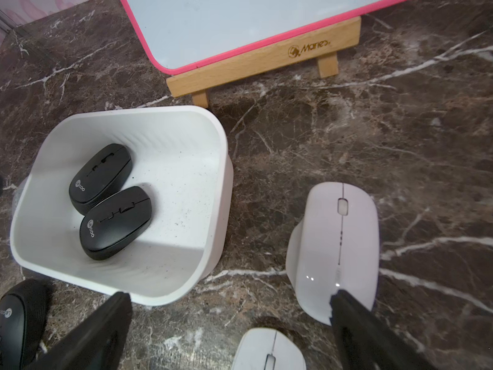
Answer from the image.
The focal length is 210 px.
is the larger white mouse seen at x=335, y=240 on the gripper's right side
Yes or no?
yes
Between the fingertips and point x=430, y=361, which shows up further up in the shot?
the fingertips
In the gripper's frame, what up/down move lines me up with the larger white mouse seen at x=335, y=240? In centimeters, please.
2.1 cm down
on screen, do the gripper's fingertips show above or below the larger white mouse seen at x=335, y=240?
below
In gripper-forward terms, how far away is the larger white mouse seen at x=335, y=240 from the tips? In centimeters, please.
around 6.6 cm
